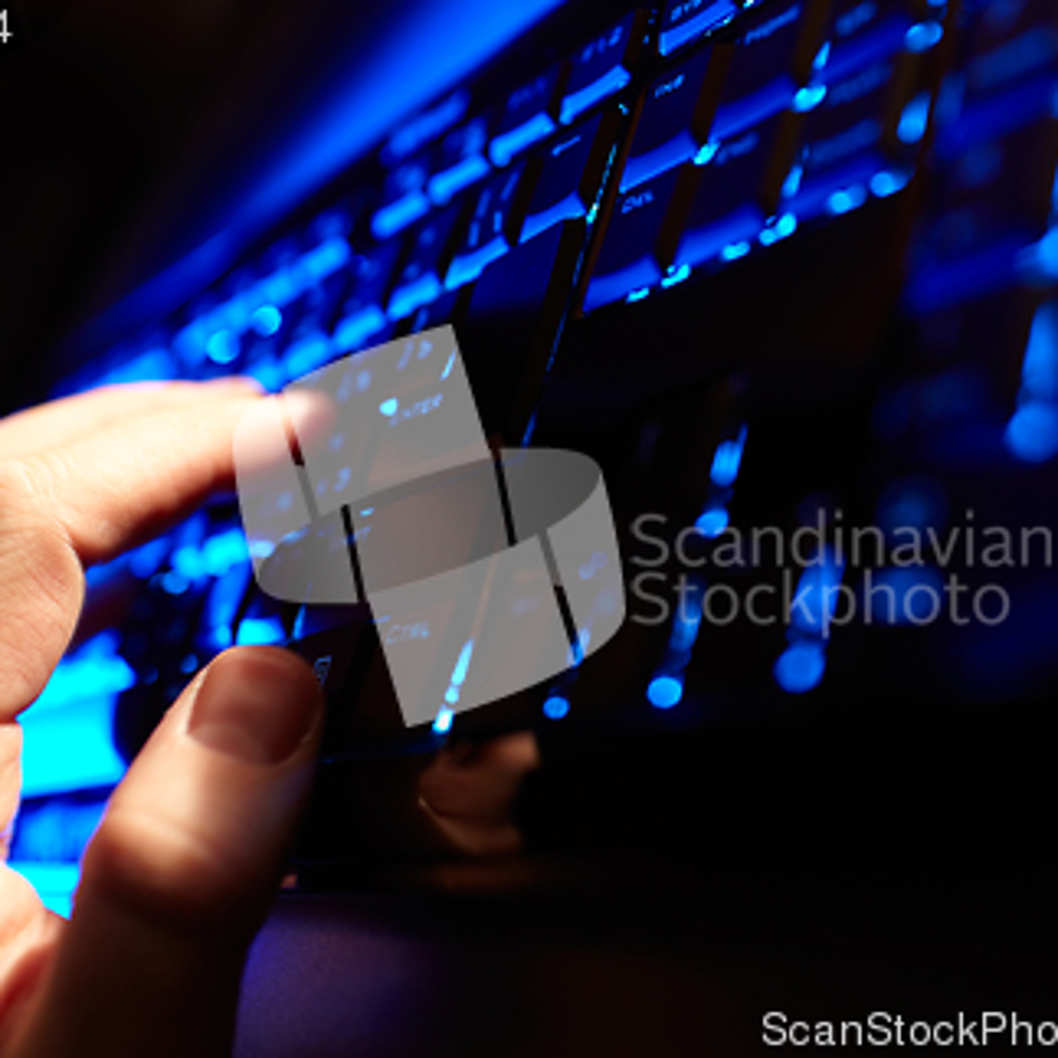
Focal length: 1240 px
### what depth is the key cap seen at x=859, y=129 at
about 0.090 metres

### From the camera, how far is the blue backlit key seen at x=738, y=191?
about 0.096 metres

